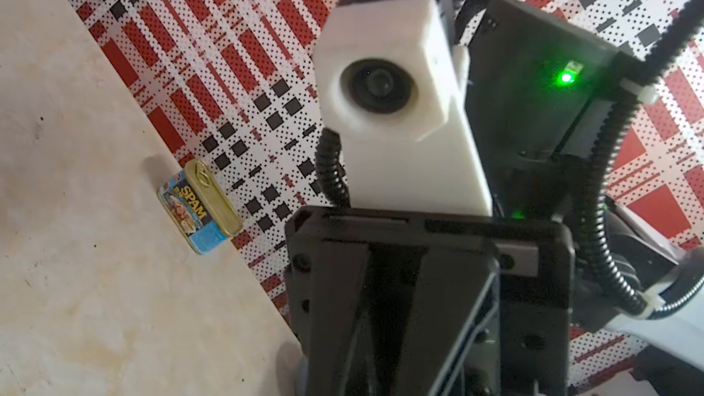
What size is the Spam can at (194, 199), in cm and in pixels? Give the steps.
True size ≈ 9.2 cm
Endpoints: (178, 173), (221, 242)
Size in pixels = sqrt((221 - 178)^2 + (242 - 173)^2) = 81 px
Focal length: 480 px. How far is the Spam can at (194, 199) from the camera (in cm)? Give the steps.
Distance from the camera = focal length * true size / size in pixels = 480 * 9.2 / 81 = 54.5 cm
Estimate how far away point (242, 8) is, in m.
0.667
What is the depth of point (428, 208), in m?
0.172
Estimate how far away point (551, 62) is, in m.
0.195
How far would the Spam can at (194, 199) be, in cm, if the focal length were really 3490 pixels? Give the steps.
Distance from the camera = focal length * true size / size in pixels = 3490 * 9.2 / 81 = 396.4 cm
